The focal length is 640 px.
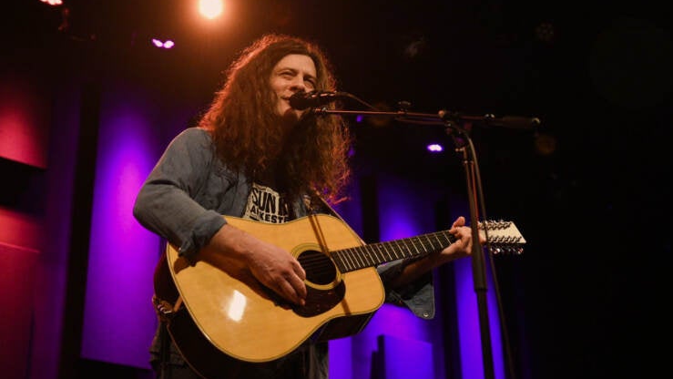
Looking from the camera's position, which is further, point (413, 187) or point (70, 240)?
point (413, 187)

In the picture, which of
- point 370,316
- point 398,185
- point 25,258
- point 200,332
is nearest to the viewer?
point 200,332

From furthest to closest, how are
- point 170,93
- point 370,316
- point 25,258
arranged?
point 170,93 → point 25,258 → point 370,316

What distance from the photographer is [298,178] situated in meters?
3.12

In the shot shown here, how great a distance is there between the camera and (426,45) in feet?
18.1

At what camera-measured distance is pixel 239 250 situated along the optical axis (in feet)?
7.92

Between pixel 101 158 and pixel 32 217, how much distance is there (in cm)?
59

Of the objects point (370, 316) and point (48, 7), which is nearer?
point (370, 316)

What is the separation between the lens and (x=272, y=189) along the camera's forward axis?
298 cm

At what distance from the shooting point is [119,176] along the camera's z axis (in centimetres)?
441

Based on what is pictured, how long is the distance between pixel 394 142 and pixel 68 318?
3451mm

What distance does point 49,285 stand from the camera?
13.0ft

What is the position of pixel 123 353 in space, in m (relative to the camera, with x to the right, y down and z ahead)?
(-1.34, 1.03, 4.04)

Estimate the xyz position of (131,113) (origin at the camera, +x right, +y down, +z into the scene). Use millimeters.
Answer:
(-1498, -556, 4698)

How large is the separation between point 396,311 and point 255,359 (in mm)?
3592

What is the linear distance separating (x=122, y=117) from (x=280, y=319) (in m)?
2.76

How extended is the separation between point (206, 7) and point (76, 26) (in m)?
0.94

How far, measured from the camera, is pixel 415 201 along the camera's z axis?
21.2 feet

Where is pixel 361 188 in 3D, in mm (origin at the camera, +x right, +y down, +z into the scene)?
(239, -13, 6032)

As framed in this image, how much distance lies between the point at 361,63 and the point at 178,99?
1.61 metres

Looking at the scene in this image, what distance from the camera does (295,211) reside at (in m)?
2.96

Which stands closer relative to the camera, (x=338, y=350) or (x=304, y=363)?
(x=304, y=363)

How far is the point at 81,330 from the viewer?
12.9 feet
